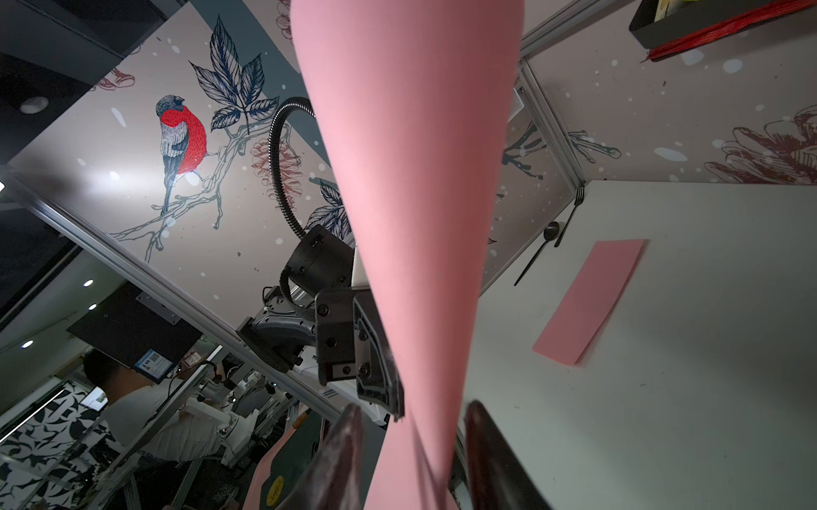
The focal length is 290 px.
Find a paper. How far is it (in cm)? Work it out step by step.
Location: (585, 307)
Endpoints: (553, 359), (625, 240)
Apparent size = √((625 - 553)² + (359 - 240)²) = 139 px
Physical size ≈ 30.1 cm
Distance = focal length · physical size / apparent size = 290 · 30.1 / 139 = 62.8 cm
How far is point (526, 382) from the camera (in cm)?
56.4
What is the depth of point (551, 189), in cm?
91.7
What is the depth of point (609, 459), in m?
0.404
